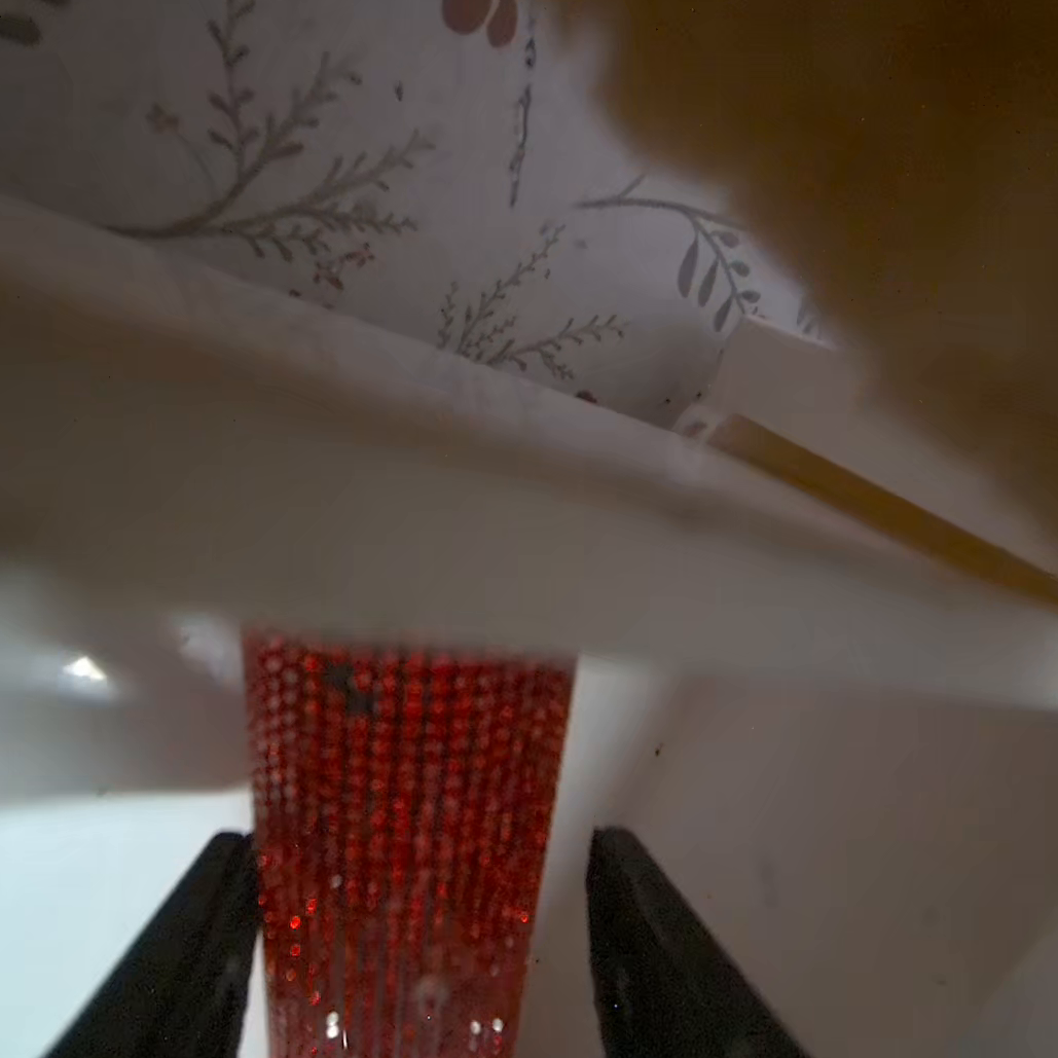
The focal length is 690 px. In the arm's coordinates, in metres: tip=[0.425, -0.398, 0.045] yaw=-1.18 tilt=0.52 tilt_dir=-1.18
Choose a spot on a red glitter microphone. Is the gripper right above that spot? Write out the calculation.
Red glitter microphone: at (406, 816)
Where the gripper would land: (338, 682)
Offset right in the image ≈ -0.008 m (measured parallel to the ground, though from here the point appears right of the landing spot)
Offset up in the image ≈ 0.022 m (measured parallel to the ground, though from here the point appears below the landing spot)
Image right, in the arm's axes = (cos(yaw), sin(yaw)) = (cos(-1.18), sin(-1.18)) = (0.381, -0.925)
Image up, in the arm's axes = (-sin(yaw), cos(yaw)) = (0.925, 0.381)
Move = offset right × image right + offset up × image up = -0.008 × (0.381, -0.925) + 0.022 × (0.925, 0.381) = (0.017, 0.016) m
Target = tip + move = (0.425, -0.398) + (0.017, 0.016) = (0.442, -0.382) m
Length of the move = √(0.017² + 0.016²) = 0.023 m
Lined up (within 0.02 m)? 0.023 ≥ 0.02, so no
